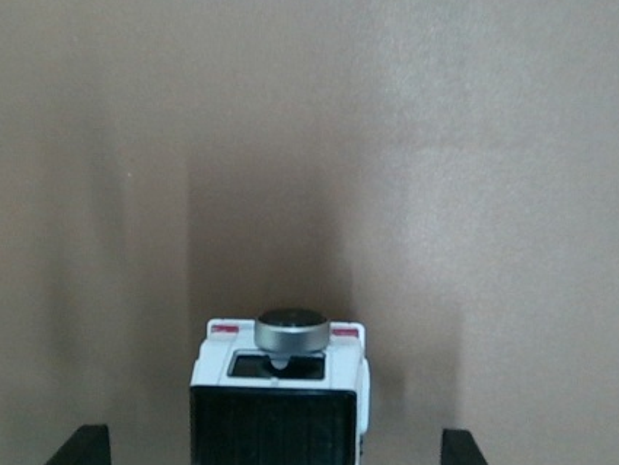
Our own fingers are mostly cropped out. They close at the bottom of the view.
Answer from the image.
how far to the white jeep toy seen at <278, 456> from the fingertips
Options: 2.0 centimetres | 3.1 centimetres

2.0 centimetres

